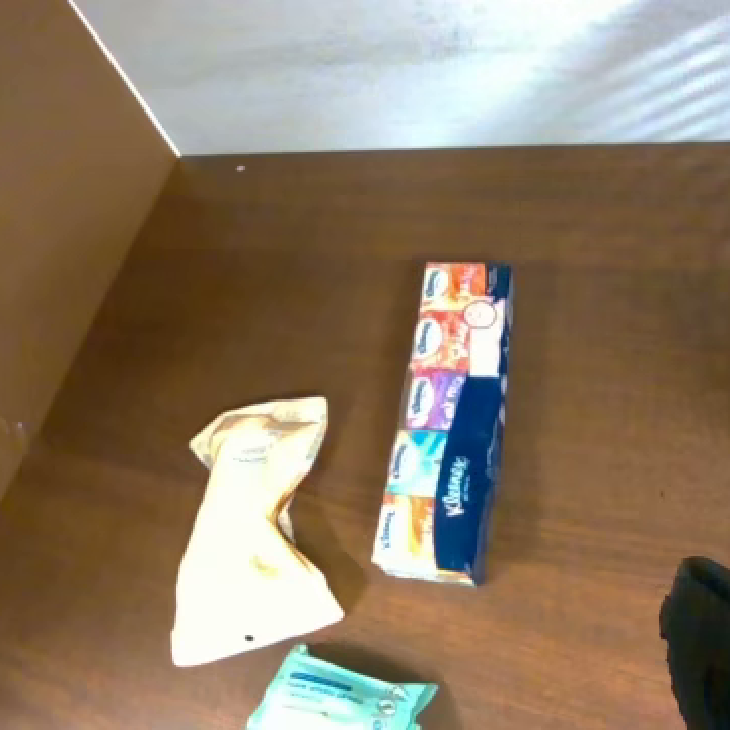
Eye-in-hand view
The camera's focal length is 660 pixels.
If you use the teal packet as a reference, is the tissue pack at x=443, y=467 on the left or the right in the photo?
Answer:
Right.
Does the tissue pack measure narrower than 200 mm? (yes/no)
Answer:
Yes.
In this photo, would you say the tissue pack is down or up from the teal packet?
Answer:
Up.
